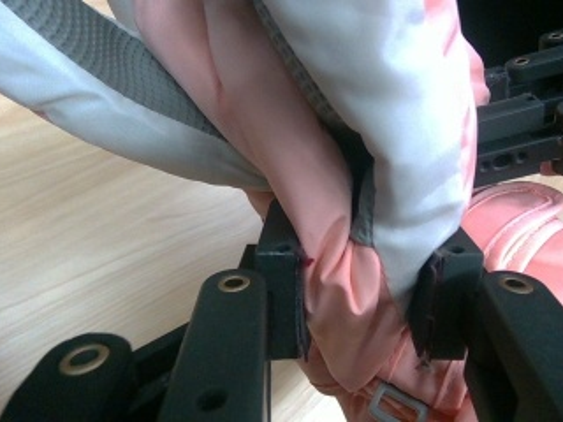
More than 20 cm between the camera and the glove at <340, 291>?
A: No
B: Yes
A
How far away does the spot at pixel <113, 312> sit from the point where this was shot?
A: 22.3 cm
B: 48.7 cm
A
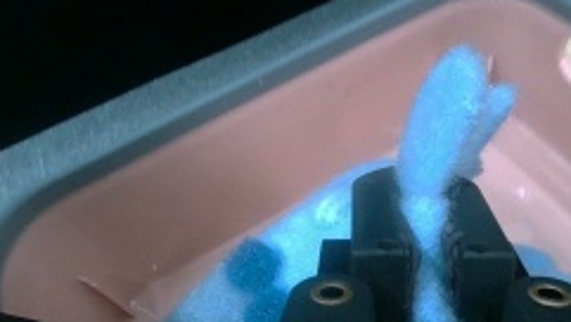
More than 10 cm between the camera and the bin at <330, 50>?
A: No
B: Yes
B
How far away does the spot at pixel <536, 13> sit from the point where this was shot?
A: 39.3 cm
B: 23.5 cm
B
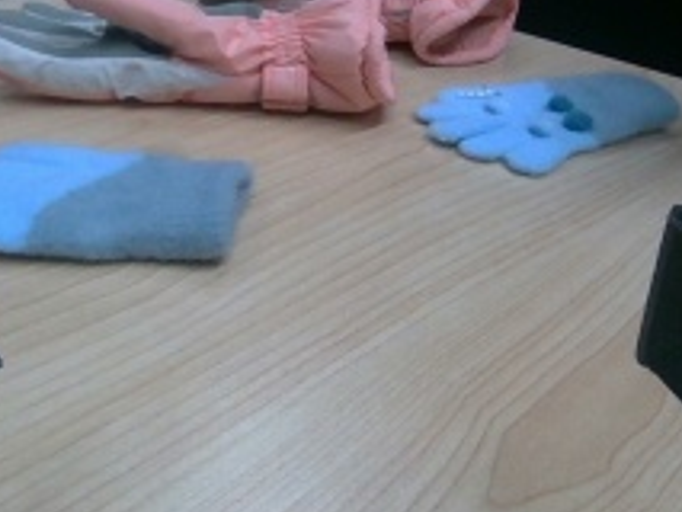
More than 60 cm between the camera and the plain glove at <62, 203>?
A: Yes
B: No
B
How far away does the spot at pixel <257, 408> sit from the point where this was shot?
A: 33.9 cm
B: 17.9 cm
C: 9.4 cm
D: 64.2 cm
B
